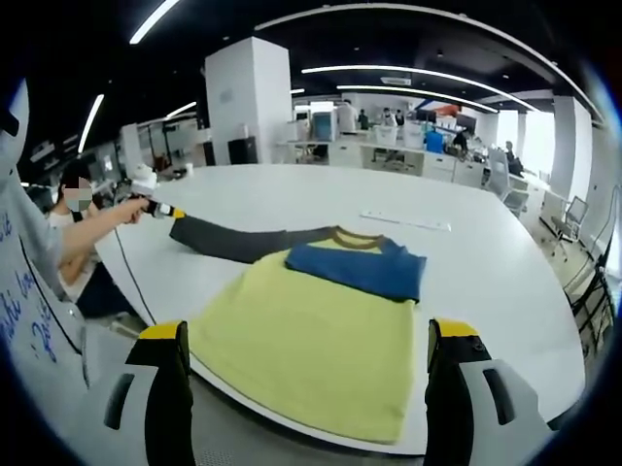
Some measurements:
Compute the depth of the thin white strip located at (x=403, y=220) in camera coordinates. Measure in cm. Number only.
58.8
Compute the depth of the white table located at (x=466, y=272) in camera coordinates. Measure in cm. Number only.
36.7
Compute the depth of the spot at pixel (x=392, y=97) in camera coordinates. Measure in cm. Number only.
502.5
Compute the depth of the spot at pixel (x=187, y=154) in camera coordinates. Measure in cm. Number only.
511.6
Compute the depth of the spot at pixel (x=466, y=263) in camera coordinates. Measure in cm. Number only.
39.2
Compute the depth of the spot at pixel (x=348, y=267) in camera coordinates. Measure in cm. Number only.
42.3
